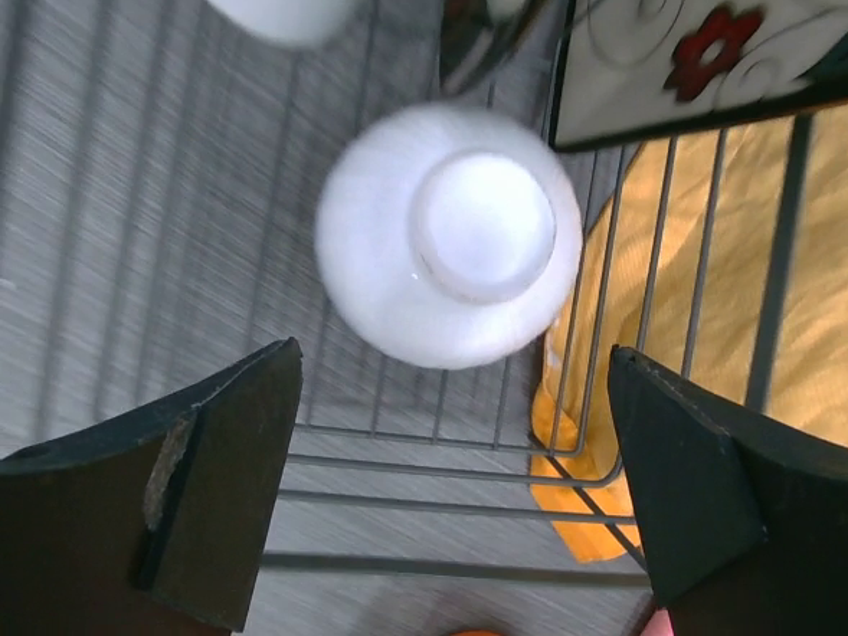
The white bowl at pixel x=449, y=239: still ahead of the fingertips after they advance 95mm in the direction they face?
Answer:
no
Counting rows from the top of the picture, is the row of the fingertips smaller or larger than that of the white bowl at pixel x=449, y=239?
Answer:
larger
